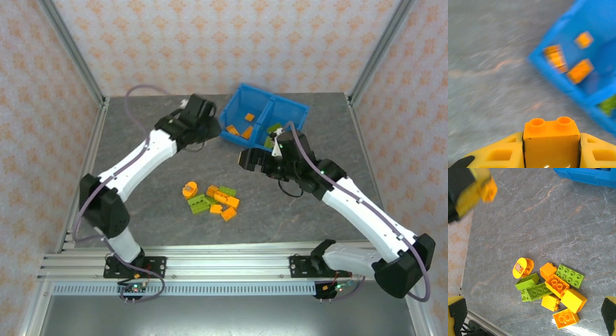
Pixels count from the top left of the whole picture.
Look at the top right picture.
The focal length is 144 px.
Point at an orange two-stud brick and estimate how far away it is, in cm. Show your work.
Pixel: (551, 137)
Opposite edges: (524, 146), (578, 146)
Size in pixels = 578 − 524 = 54 px
Real size ≈ 2.8 cm
Depth = focal length × real size ÷ size in pixels = 144 × 2.8 ÷ 54 = 7.5 cm
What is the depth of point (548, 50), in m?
0.314
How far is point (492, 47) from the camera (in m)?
0.287
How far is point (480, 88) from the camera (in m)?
0.268
